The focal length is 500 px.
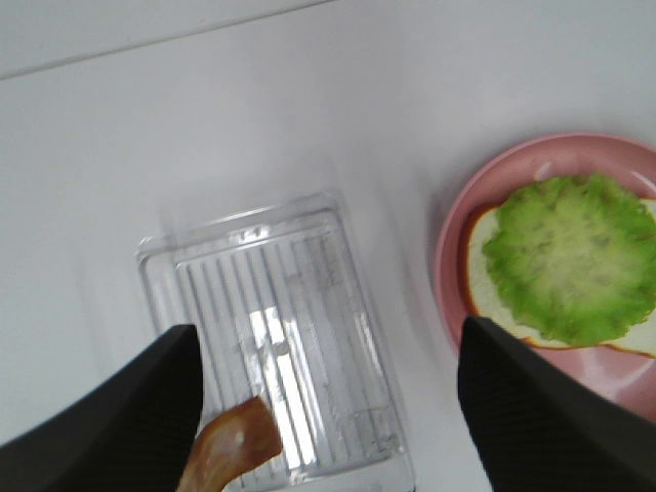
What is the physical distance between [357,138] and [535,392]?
12.13 inches

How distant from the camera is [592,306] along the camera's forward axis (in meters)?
0.337

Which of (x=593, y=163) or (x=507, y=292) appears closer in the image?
(x=507, y=292)

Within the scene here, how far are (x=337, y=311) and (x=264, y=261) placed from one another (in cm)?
6.4

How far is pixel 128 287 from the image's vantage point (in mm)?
367

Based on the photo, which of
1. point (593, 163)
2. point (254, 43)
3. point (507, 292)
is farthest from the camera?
point (254, 43)

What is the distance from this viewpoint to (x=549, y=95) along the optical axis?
38.2 cm

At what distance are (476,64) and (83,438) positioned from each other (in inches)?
14.83

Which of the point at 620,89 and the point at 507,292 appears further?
the point at 620,89

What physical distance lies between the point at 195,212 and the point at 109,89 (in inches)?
4.49

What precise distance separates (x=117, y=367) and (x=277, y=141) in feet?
0.651

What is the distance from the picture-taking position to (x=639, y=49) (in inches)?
15.20

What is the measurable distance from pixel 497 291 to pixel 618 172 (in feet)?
0.412

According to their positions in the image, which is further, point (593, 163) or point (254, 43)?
point (254, 43)

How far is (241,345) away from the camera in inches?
14.30

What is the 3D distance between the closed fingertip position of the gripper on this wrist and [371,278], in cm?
25.0

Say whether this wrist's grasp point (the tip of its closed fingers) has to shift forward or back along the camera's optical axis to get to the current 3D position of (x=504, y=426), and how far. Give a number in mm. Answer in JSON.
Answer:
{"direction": "back", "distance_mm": 25}

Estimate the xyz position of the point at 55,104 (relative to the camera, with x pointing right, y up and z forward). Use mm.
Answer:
(-202, 89, 381)

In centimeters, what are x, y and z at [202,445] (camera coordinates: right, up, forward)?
(-7.9, -14.2, 32.7)

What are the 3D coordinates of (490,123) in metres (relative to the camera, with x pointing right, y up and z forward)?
(0.123, 0.075, 0.380)

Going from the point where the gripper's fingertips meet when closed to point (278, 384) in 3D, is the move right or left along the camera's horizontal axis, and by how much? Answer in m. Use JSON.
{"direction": "left", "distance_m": 0.034}

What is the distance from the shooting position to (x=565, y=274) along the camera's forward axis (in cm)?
33.9

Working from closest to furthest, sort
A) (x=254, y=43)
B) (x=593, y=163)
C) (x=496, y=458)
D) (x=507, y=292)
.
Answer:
1. (x=496, y=458)
2. (x=507, y=292)
3. (x=593, y=163)
4. (x=254, y=43)

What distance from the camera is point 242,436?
35.1 cm

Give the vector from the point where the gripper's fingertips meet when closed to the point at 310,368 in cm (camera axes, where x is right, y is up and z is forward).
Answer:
(-1.1, -7.2, 24.1)

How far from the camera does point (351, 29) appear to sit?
38.8 cm

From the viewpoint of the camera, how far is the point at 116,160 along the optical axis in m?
0.376
